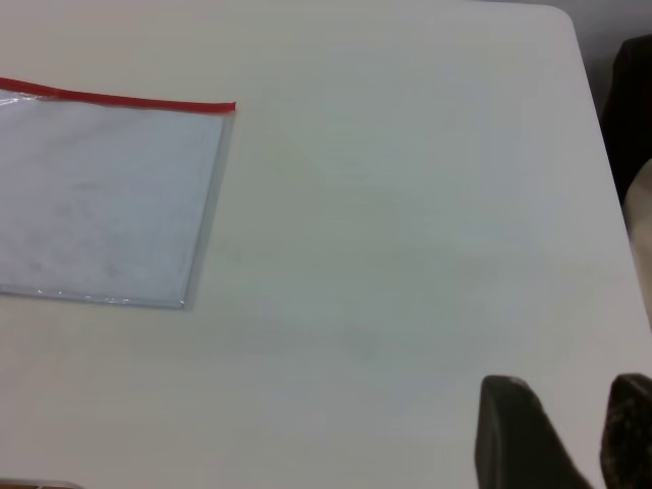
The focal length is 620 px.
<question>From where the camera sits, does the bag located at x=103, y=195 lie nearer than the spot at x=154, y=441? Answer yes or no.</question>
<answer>No.</answer>
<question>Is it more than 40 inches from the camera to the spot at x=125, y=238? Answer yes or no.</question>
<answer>No.</answer>
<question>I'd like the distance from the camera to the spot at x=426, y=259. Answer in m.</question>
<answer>0.507 meters.</answer>
